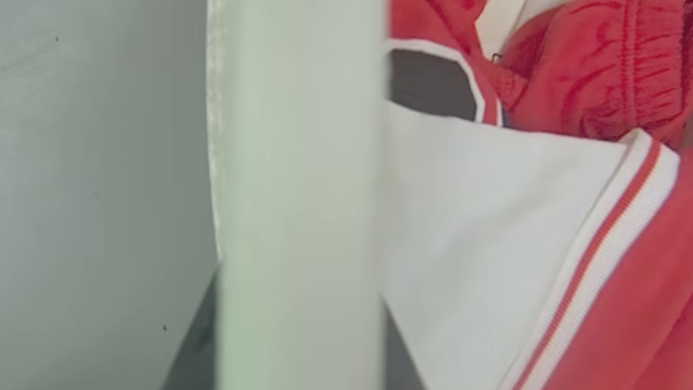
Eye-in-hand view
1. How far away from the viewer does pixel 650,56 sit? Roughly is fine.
About 22 centimeters.
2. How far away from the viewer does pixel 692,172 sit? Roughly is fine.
About 21 centimeters.
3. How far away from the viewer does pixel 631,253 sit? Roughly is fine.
About 20 centimeters.
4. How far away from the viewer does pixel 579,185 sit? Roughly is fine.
About 20 centimeters.
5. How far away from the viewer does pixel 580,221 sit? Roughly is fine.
About 19 centimeters.
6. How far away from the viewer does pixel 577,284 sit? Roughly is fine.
About 19 centimeters.
